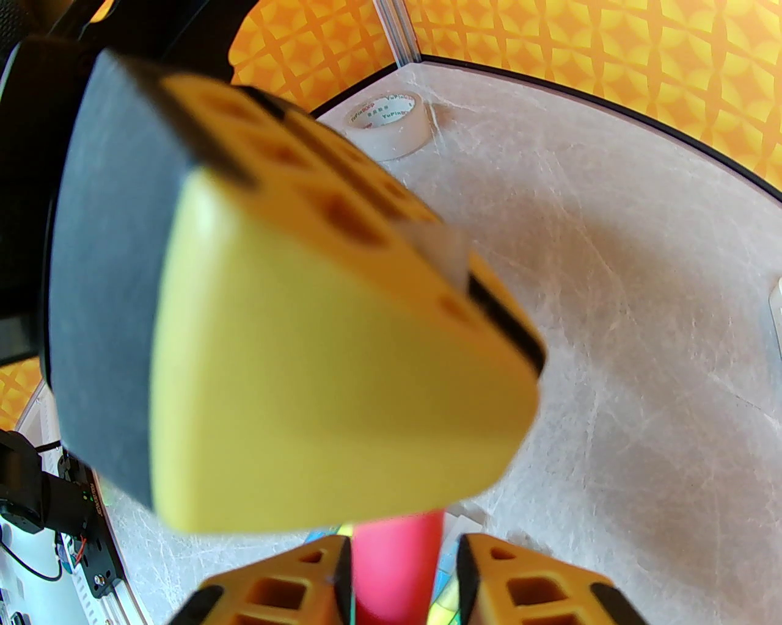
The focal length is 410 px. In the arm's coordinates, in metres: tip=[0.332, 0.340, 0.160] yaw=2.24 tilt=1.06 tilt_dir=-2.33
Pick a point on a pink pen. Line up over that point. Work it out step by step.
Pink pen: pixel (394, 587)
Where the gripper would land: (403, 539)
Gap right in the image ≈ 0.001 m
Gap up in the image ≈ -0.012 m
Image right, in the arm's axes = (cos(yaw), sin(yaw)) = (cos(2.24), sin(2.24)) = (-0.620, 0.784)
Image up, in the arm's axes = (-sin(yaw), cos(yaw)) = (-0.784, -0.620)
Move = gap right × image right + gap up × image up = 0.001 × (-0.620, 0.784) + (-0.012) × (-0.784, -0.620) = (0.009, 0.008) m
Target = tip + move = (0.332, 0.340) + (0.009, 0.008) = (0.341, 0.348) m
Distance to move = √(0.009² + 0.008²) = 0.012 m
Already lined up (within 0.02 m)? 0.012 < 0.02, so yes
